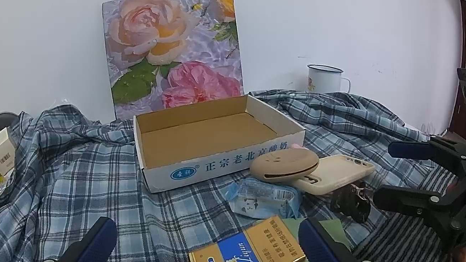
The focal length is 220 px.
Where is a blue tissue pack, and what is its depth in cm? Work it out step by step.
Pixel: (254, 198)
Opposite edges: (225, 191), (299, 208)
Size in the image = √((299 - 225)² + (208 - 191)²) = 76 px
Physical size ≈ 7.9 cm
Depth = focal length × physical size / size in the image = 220 × 7.9 / 76 = 22.9 cm
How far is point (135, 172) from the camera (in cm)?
31.5
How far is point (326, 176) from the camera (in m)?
0.23
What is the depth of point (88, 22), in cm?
37.4
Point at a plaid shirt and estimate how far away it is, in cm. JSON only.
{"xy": [78, 172], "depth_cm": 29.3}
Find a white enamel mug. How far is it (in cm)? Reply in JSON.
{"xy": [324, 79], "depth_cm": 49.4}
